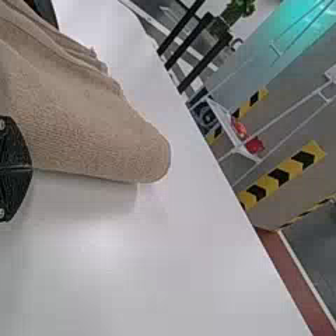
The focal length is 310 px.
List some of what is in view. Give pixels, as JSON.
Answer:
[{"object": "brown towel", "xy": [77, 122]}]

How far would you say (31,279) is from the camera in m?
0.191

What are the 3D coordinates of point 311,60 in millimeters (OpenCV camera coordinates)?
(977, -739, 2203)

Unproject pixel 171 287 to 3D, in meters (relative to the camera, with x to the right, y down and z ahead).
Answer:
(0.002, 0.107, 0.272)

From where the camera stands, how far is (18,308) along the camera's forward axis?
174 millimetres

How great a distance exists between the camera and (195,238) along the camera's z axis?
34.7 centimetres

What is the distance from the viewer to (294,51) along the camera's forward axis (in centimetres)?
233.3

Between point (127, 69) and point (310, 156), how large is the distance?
1.796 meters

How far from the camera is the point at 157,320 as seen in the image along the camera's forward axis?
23.9cm

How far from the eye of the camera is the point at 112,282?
0.764 ft

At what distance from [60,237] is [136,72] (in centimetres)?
41.7

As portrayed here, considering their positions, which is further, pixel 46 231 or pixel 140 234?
pixel 140 234

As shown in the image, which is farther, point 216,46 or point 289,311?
point 216,46

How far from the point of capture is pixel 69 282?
208 mm

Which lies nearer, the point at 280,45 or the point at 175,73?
the point at 280,45

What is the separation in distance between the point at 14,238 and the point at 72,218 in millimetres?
54

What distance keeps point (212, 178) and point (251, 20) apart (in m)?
11.229

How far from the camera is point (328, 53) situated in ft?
6.999
